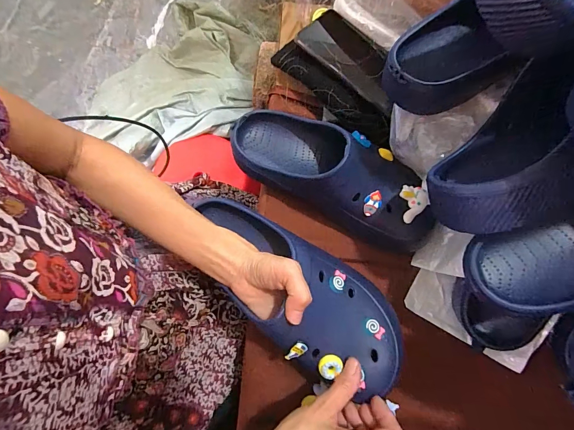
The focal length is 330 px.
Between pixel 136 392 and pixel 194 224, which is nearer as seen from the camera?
pixel 194 224

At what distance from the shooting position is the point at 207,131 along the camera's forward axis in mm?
898

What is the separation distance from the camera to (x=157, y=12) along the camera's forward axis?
4.416ft

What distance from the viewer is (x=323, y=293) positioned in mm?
343

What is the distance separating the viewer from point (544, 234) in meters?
0.29

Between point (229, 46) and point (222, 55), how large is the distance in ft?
0.20

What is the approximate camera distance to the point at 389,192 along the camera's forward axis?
371 mm

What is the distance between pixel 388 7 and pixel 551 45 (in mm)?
227

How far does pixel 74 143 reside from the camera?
1.091 ft

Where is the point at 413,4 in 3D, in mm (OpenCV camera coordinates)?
(155, -258, 404)

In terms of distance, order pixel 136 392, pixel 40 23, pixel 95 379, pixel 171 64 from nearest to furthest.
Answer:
pixel 95 379 → pixel 136 392 → pixel 171 64 → pixel 40 23

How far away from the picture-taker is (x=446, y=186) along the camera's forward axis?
0.27 meters

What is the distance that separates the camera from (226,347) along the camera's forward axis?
467mm

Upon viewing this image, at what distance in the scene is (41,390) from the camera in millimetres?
227

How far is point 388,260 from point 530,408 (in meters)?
0.23

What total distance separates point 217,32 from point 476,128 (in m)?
0.93

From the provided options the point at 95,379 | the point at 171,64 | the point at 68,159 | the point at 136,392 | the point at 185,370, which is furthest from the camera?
the point at 171,64

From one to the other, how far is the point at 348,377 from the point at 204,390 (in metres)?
0.23

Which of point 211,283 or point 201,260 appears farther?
point 211,283

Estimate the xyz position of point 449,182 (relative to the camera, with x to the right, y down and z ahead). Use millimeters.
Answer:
(132, -27, 269)

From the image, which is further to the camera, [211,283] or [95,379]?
[211,283]

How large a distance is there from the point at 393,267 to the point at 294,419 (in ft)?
0.72

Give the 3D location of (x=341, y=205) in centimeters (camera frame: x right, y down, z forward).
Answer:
(6.2, -1.1, 37.8)
